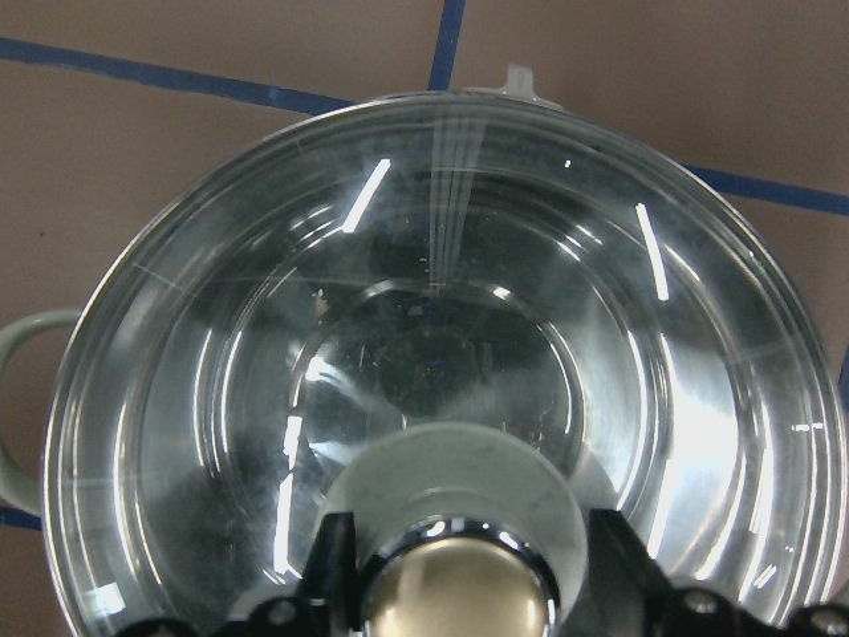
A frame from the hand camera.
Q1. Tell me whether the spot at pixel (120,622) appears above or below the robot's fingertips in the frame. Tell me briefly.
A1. The spot at pixel (120,622) appears below the robot's fingertips in the frame.

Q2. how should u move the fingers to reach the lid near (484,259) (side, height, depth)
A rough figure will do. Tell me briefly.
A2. It needs 9 mm right, 74 mm up and 71 mm forward.

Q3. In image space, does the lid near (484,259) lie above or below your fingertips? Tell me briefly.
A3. In the image, the lid near (484,259) is above the fingertips.

